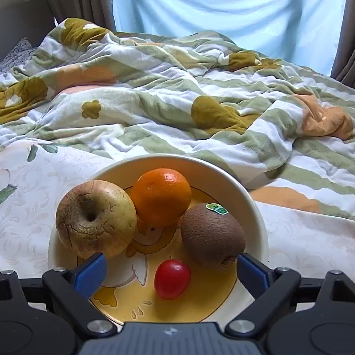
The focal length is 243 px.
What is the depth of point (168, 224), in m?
0.222
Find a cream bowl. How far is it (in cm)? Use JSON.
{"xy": [261, 223], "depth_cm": 19.9}
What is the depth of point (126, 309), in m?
0.191
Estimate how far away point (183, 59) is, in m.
0.780
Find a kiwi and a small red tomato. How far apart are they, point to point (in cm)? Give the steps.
Kiwi: at (212, 237), depth: about 18.8 cm
Small red tomato: at (173, 279), depth: about 18.4 cm
Gap across the image: about 4.6 cm
Depth gap = 18.8 - 18.4 = 0.4 cm
Distance = sqrt(gap across the image^2 + depth gap^2) = sqrt(4.6^2 + 0.4^2) = 4.6 cm
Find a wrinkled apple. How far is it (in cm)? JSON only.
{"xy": [95, 222], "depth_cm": 18.2}
